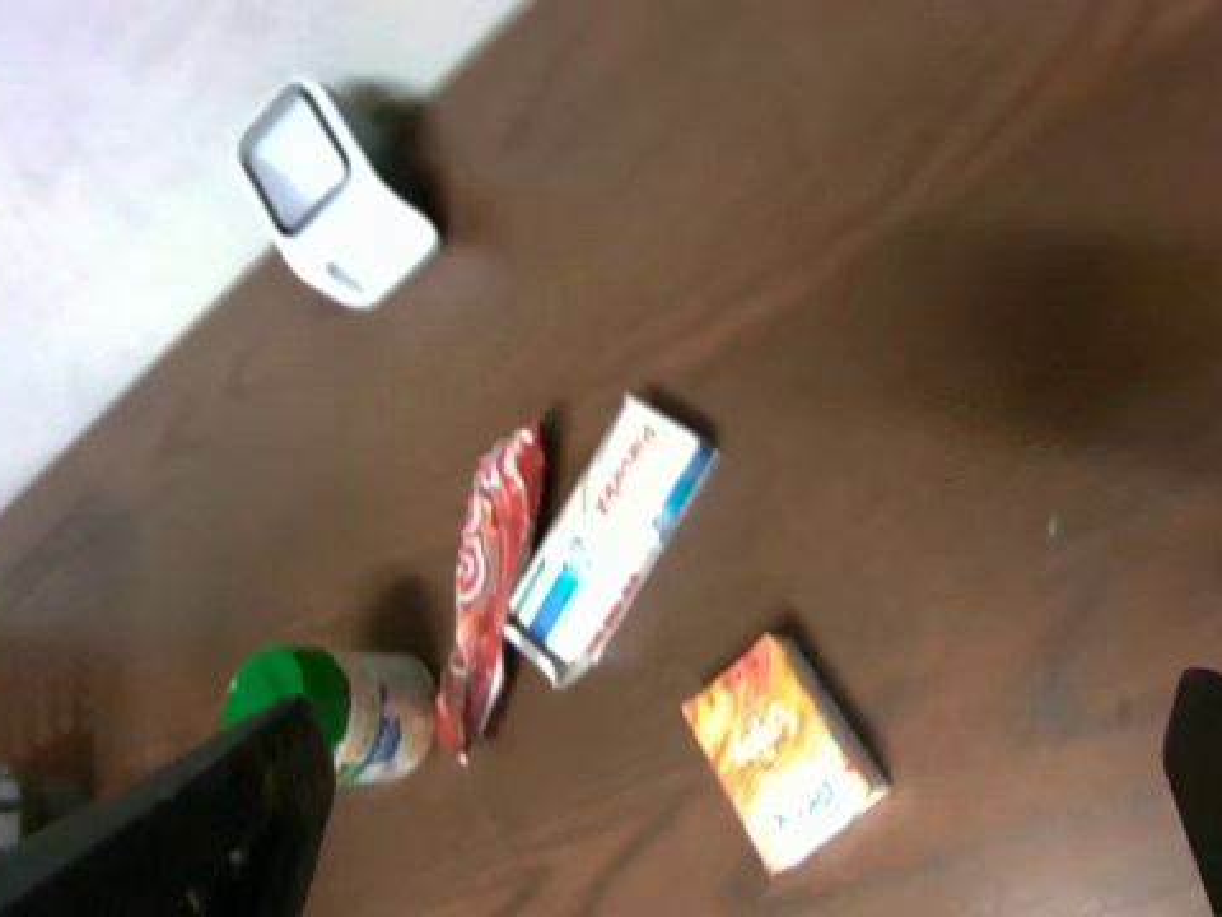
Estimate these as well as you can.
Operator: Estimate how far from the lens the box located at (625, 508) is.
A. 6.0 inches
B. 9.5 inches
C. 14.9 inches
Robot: C
